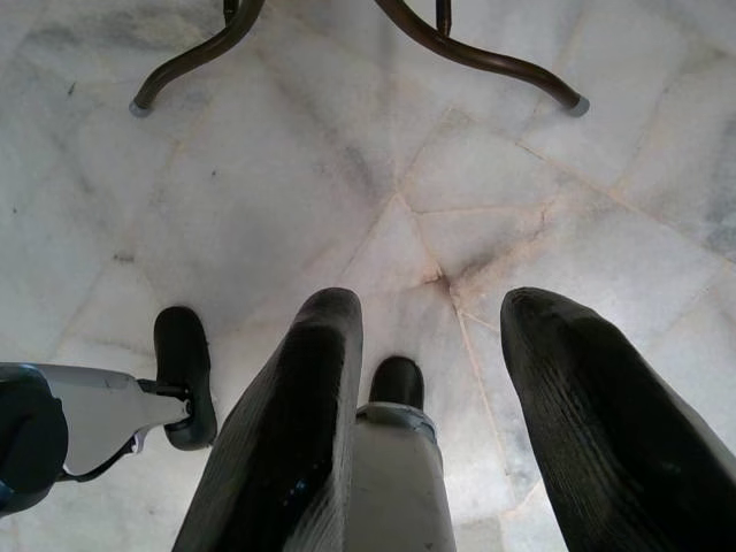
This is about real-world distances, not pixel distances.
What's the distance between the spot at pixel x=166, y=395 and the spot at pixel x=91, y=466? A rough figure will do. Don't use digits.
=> Sixteen centimetres
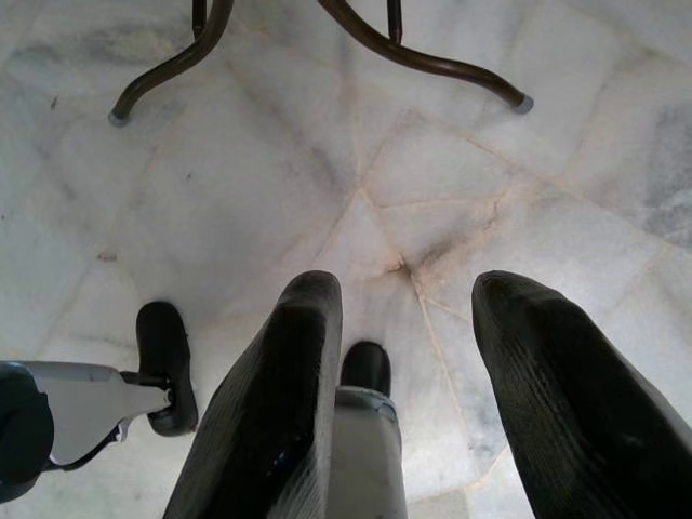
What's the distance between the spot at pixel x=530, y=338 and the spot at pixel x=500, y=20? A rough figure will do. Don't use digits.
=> Seventy-five centimetres
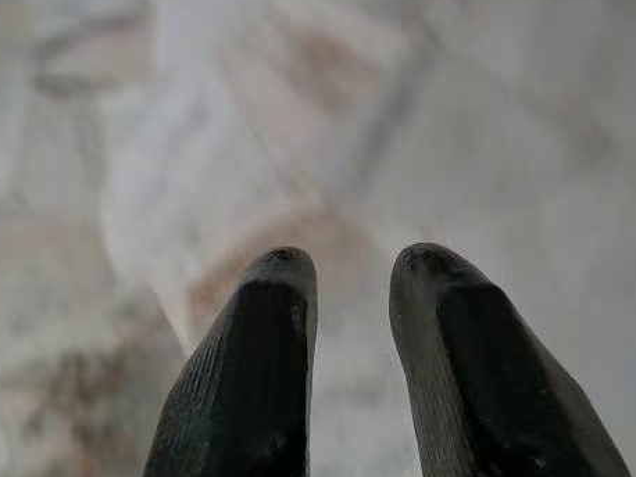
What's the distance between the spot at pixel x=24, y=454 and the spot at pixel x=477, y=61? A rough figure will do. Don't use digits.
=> Ninety-two centimetres
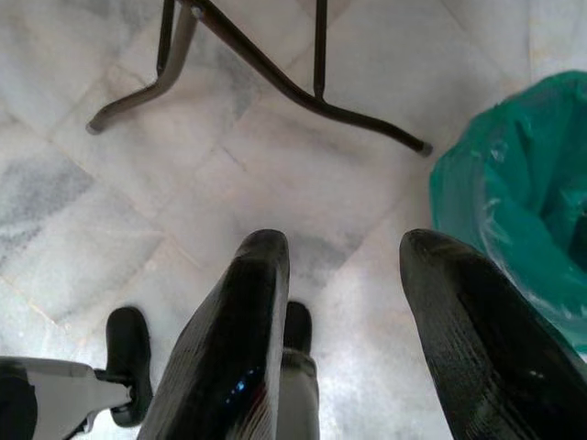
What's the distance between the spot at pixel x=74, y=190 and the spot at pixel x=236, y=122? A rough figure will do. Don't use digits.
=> Thirty-four centimetres
